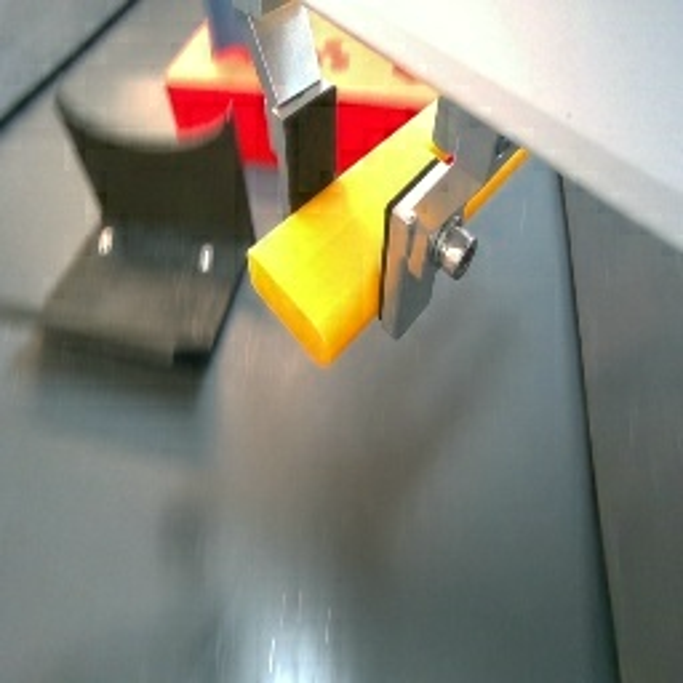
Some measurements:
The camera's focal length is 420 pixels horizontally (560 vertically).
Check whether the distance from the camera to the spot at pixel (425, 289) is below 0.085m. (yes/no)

no

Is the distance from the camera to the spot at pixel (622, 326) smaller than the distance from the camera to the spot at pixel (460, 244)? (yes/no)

no

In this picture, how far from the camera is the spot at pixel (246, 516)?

0.200m

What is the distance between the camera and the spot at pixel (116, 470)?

0.215m

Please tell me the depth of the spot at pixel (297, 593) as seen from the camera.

0.182m

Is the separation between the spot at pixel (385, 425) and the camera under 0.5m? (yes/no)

yes

